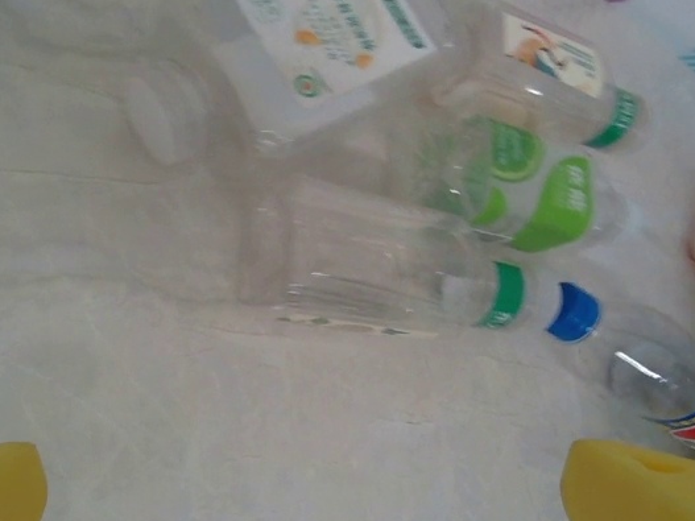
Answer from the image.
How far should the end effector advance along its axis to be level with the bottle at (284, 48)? 171 mm forward.
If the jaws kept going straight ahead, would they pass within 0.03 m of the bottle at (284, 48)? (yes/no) No.
